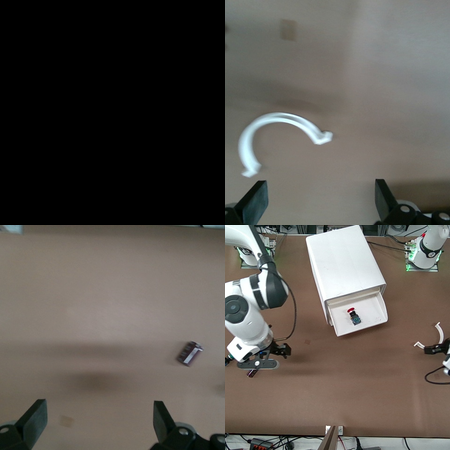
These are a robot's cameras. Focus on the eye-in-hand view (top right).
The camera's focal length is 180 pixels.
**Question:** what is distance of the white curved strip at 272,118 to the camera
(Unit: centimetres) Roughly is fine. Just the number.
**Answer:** 33

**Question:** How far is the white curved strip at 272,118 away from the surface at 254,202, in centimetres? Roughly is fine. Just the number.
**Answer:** 22

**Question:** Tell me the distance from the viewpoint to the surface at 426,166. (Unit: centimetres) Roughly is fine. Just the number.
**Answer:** 39

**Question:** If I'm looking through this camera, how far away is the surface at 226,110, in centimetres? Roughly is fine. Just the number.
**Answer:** 34

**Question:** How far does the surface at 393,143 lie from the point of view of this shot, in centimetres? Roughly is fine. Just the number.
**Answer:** 37

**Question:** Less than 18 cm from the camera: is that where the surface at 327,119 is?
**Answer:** No

